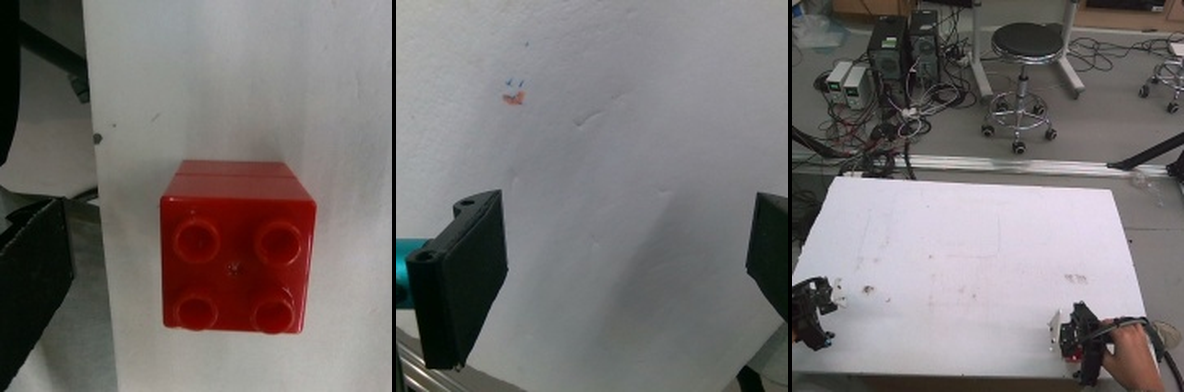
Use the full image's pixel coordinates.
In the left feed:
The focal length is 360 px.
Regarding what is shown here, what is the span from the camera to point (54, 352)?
0.839 feet

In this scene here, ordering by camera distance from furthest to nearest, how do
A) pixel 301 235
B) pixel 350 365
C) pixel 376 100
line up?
pixel 350 365
pixel 376 100
pixel 301 235

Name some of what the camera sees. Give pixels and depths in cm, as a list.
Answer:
- red building brick (235,247): 7.2 cm

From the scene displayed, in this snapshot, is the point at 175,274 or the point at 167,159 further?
the point at 167,159

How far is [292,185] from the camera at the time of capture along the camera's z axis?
0.082 meters

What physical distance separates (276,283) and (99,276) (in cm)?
22.2

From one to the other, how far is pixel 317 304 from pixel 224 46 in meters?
0.085

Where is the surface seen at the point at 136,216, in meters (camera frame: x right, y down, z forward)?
(-0.018, 0.006, 0.110)

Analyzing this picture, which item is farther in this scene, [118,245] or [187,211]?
[118,245]

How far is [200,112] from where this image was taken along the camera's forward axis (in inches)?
4.00

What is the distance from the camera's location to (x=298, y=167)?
10.5 centimetres

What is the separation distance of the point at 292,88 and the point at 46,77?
0.663 metres

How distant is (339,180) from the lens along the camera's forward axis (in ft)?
0.345

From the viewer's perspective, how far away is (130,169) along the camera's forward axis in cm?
10.7

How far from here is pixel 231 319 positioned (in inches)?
2.99

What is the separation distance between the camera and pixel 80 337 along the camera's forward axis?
0.877 feet

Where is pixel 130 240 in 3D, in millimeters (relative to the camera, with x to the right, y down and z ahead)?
(-21, 14, 113)

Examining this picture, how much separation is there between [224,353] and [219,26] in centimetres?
10.3
